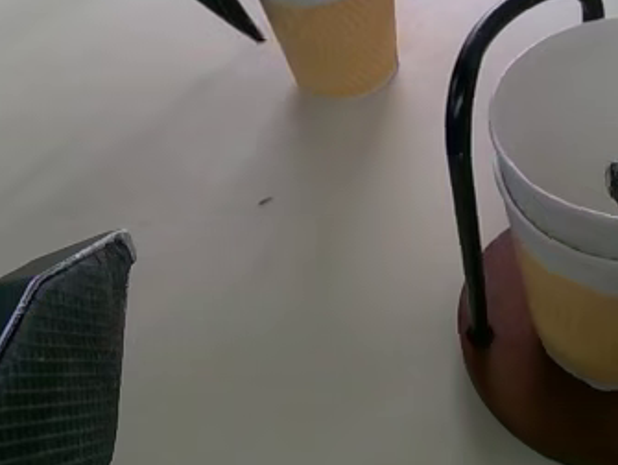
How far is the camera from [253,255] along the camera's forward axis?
12.78 inches

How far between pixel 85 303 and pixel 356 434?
18.7 cm

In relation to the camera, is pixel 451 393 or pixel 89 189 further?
pixel 89 189

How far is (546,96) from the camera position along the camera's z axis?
0.198m

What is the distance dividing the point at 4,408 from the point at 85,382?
1.7 cm

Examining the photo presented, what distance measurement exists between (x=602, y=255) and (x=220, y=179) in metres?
0.222

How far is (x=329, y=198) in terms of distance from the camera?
33.9 centimetres

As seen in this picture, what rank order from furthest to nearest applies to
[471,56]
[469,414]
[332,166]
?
1. [332,166]
2. [469,414]
3. [471,56]

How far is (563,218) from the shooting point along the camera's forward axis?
0.173m

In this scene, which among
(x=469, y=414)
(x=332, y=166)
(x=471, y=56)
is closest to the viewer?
(x=471, y=56)

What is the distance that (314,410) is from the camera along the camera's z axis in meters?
0.268

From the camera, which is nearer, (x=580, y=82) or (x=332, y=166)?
(x=580, y=82)

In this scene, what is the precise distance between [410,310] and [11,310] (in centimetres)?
22.4

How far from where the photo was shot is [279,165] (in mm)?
360

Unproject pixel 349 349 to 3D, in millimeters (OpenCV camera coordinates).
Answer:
(16, 44, 281)

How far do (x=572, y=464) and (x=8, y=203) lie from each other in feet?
1.015

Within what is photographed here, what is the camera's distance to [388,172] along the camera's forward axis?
0.340 metres

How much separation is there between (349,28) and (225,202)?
4.01 inches

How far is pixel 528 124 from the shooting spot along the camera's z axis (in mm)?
197

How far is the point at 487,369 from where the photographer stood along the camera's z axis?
252 millimetres

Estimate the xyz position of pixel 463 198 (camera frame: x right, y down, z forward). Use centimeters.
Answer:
(4.5, -1.0, 21.3)

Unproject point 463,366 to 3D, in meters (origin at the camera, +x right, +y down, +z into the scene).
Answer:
(0.056, 0.048, 0.266)

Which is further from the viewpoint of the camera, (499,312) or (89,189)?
(89,189)
